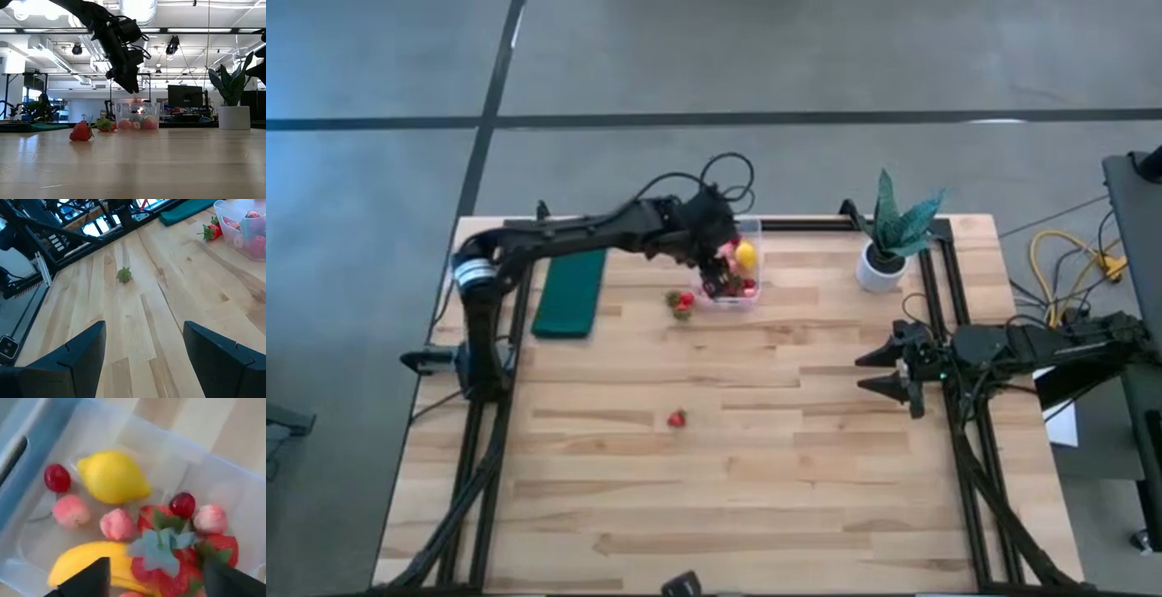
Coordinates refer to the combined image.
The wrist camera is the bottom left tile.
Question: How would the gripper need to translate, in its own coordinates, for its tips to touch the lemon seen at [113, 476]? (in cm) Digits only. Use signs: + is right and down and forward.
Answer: [-2.7, -2.2, 10.4]

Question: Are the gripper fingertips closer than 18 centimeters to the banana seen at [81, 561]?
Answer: Yes

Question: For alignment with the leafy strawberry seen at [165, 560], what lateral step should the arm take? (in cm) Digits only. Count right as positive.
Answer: 1.1

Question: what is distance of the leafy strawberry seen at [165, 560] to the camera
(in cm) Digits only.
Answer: 17.5

